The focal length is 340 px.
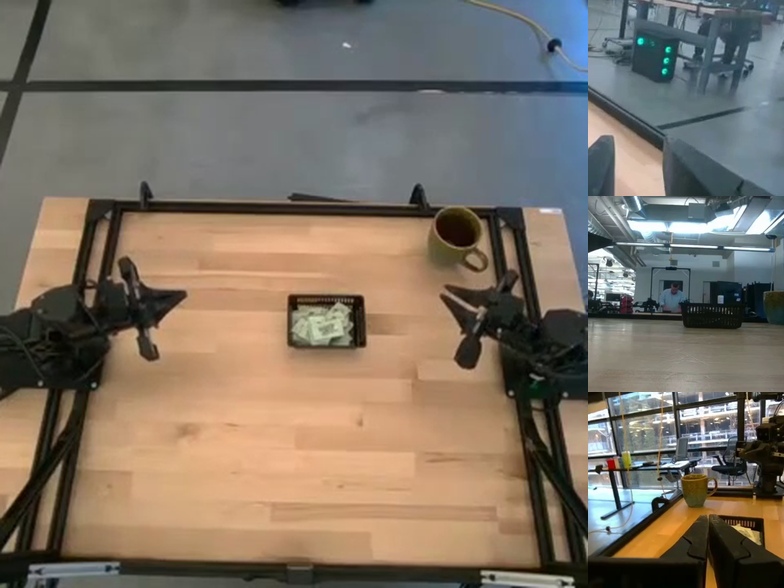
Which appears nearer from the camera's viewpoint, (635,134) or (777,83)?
(635,134)

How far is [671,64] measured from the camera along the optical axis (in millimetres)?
3647

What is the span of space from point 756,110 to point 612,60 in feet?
5.819

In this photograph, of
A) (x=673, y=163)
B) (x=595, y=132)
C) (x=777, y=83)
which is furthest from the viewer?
(x=777, y=83)

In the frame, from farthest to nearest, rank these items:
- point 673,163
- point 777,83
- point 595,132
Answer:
point 777,83 > point 595,132 > point 673,163

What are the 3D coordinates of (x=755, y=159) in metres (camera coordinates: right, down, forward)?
(0.430, 0.404, 2.352)

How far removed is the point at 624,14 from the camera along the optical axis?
4.296 m

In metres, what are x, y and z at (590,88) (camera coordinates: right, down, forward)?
(-0.198, -0.021, 0.678)

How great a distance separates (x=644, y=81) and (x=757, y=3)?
1299 millimetres

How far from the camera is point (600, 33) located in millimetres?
4357

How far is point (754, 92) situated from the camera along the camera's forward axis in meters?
3.758

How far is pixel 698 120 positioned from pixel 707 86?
0.916m

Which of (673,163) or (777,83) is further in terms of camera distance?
(777,83)

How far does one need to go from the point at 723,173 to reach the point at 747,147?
8.150ft

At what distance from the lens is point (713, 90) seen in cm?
360.1

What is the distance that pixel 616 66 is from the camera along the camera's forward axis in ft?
12.582

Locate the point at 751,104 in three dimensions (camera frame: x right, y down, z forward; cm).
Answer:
(57.6, 6.4, 335.9)

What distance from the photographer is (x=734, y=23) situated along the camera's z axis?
351.3cm

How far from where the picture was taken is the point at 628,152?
49.2 centimetres

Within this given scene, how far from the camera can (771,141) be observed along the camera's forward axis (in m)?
2.696

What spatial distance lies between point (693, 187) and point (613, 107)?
0.536m

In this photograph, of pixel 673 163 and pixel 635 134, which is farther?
pixel 635 134
